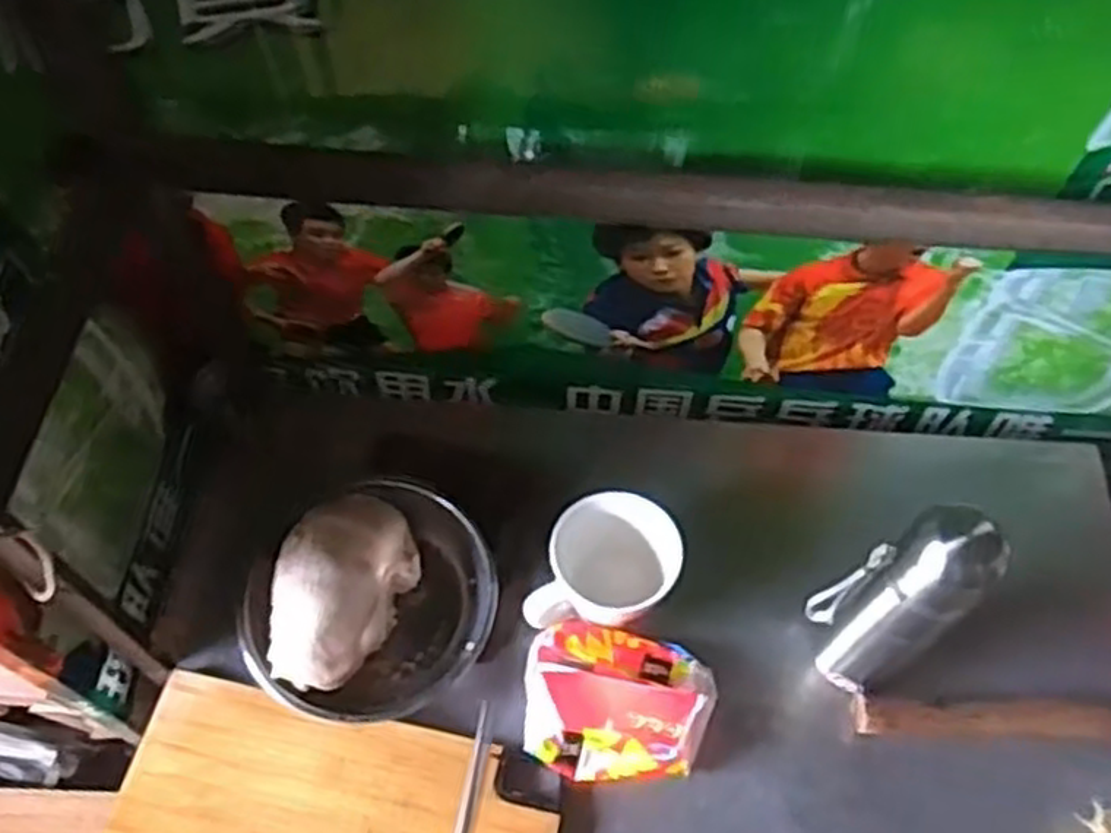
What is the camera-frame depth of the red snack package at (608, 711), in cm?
75.4
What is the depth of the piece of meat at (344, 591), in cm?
78.0
